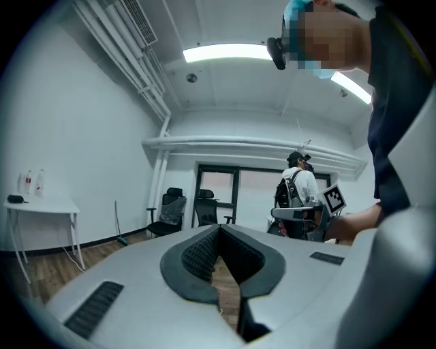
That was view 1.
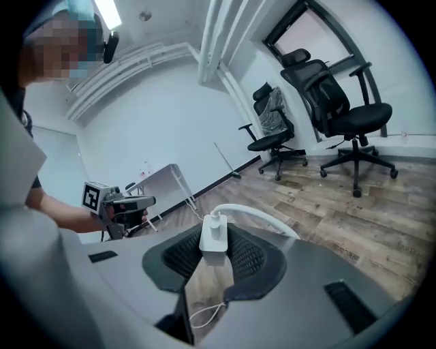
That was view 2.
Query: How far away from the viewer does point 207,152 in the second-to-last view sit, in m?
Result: 2.28 metres
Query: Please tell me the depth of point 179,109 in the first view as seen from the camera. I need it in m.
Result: 2.40 metres
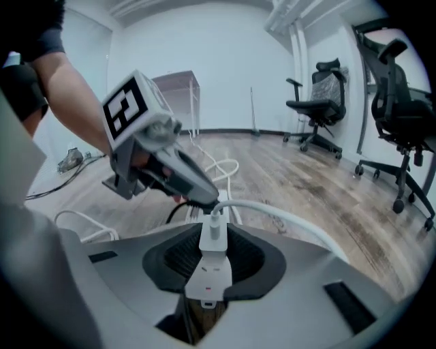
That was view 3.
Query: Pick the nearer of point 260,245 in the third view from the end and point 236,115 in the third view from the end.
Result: point 260,245 in the third view from the end
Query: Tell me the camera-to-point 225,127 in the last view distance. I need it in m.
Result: 1.64 metres
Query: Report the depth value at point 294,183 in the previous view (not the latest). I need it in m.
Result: 0.88 metres
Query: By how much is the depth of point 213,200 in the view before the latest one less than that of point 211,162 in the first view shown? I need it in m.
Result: 0.79 metres
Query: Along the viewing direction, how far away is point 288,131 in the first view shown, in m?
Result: 2.08 metres
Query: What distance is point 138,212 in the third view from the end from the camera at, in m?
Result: 1.92 metres
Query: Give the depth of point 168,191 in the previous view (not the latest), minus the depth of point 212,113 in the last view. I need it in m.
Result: 0.27 metres
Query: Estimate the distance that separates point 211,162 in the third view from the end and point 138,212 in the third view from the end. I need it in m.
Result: 2.05 metres
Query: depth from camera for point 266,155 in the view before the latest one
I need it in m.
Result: 1.71 metres
